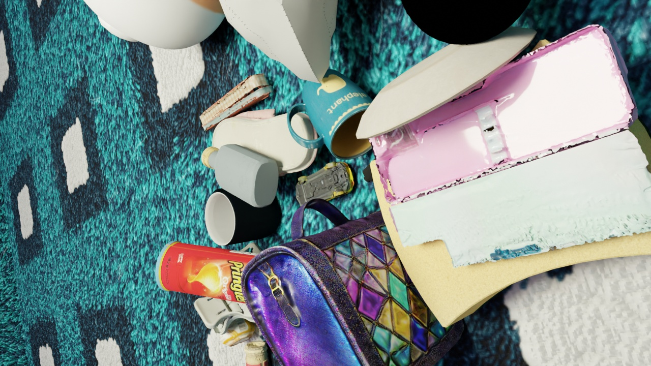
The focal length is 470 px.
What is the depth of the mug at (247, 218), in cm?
76.6
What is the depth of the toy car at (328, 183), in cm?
67.1
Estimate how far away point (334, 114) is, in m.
0.561
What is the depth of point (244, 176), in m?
0.688
